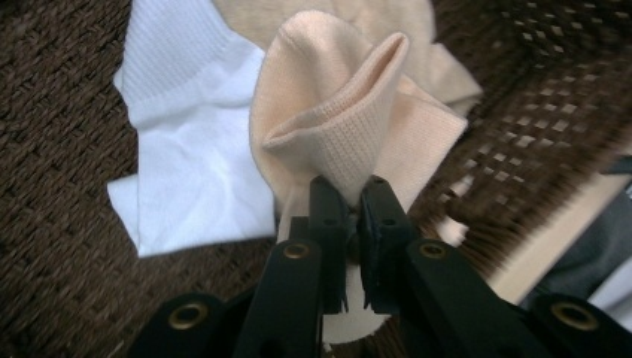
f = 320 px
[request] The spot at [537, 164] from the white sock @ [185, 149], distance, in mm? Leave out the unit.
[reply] 190
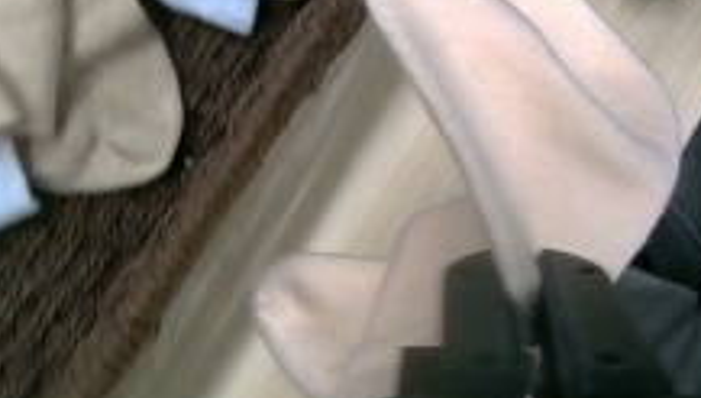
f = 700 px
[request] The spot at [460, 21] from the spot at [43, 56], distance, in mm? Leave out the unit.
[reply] 168
